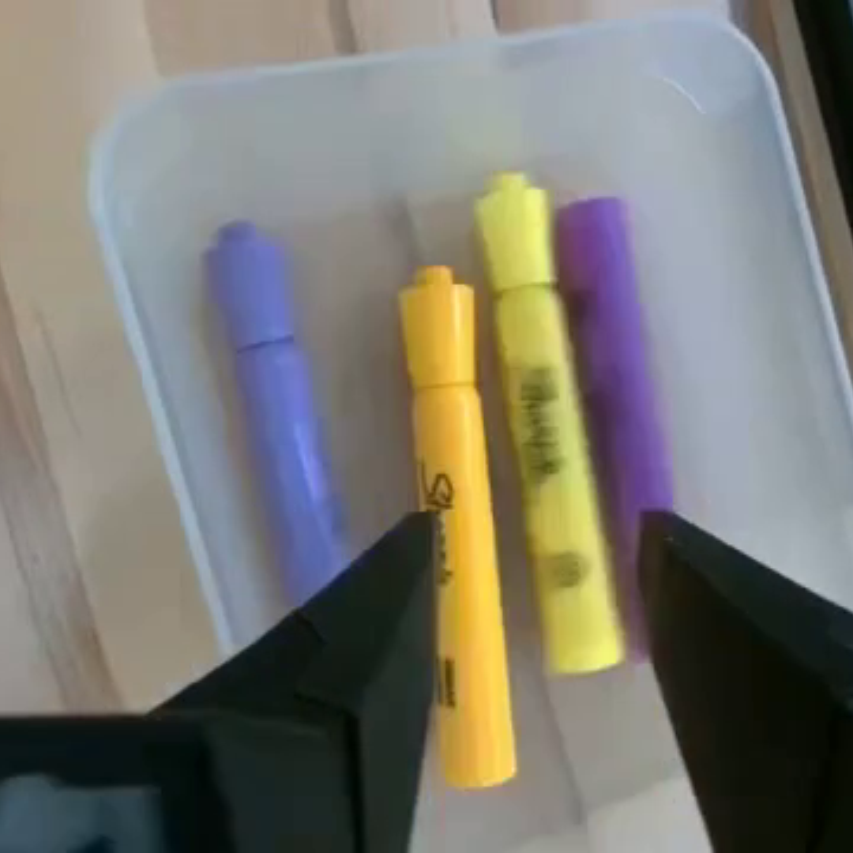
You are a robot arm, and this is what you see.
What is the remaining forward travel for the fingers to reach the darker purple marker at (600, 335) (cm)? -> 9.9 cm
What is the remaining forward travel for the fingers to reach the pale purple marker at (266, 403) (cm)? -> 7.0 cm
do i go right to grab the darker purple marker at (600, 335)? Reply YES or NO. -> YES
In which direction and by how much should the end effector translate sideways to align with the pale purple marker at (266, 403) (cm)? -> left: 5.9 cm
